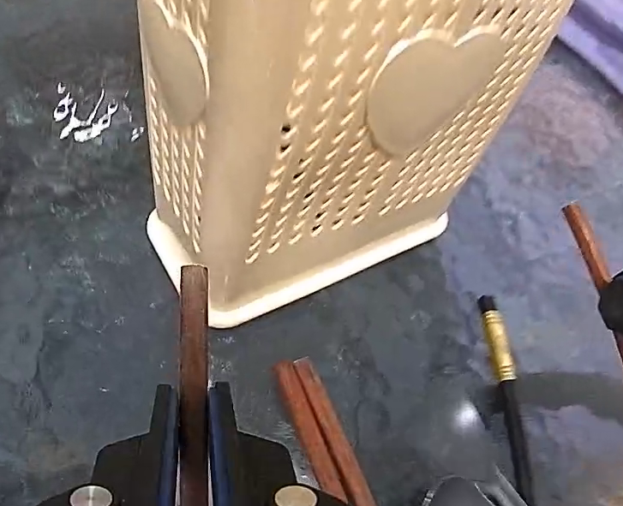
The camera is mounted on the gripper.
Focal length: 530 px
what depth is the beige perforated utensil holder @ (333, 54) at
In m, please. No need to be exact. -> The beige perforated utensil holder @ (333, 54) has a depth from the camera of 0.11 metres.
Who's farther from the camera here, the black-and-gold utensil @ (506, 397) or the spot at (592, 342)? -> Of the black-and-gold utensil @ (506, 397) and the spot at (592, 342), the one with the larger depth is the spot at (592, 342).
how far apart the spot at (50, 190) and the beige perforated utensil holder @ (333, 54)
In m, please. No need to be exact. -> The real-world distance between the spot at (50, 190) and the beige perforated utensil holder @ (333, 54) is approximately 0.17 metres.
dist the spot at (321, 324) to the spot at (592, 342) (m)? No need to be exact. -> The vector from the spot at (321, 324) to the spot at (592, 342) has a length of 0.15 metres.
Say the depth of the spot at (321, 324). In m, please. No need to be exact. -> From the look of it, the spot at (321, 324) is 0.21 metres from the camera.
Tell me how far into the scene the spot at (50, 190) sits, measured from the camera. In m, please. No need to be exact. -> Along the camera's viewing axis, the spot at (50, 190) is 0.22 metres out.
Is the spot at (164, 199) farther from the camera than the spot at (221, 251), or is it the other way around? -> Measured from the camera, the farther of the spot at (164, 199) and the spot at (221, 251) is the spot at (164, 199).
